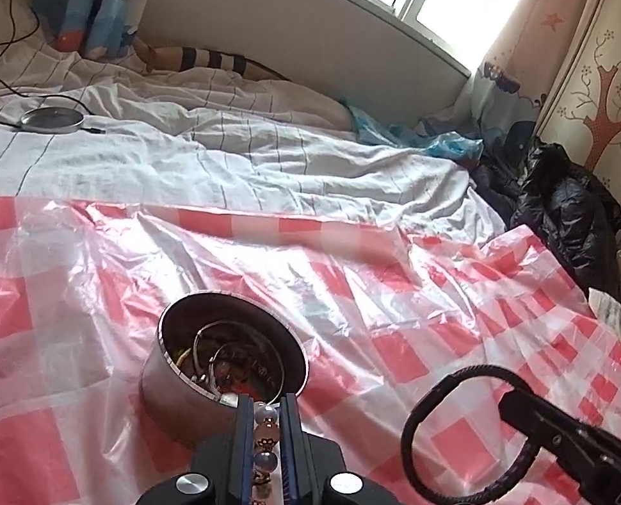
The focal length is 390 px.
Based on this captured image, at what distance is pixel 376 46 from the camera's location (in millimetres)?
1164

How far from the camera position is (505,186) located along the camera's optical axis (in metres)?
1.160

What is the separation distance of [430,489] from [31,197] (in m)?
0.406

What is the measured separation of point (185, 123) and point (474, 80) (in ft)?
3.701

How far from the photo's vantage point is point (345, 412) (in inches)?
10.50

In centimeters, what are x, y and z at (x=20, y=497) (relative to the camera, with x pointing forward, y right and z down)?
(12.6, -14.0, 11.7)

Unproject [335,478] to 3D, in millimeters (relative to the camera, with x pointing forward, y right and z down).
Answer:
(73, 6, 47)

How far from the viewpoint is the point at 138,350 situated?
0.240 meters

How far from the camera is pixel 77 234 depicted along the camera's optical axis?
0.285 metres

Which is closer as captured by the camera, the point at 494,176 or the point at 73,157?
the point at 73,157

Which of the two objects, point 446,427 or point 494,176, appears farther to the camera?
point 494,176

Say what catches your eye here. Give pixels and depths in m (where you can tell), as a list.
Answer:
- cable [11,19]
- round metal bowl [173,395]: 0.194 m
- rumpled striped duvet [198,159]: 0.598 m

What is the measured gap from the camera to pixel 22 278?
222mm

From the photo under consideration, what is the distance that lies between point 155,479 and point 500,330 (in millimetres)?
480

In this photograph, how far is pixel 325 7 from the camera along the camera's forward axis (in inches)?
40.58

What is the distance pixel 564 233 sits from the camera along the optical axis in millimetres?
875

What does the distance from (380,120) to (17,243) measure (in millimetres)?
1273

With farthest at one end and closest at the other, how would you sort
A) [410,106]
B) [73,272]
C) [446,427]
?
[410,106] > [446,427] > [73,272]
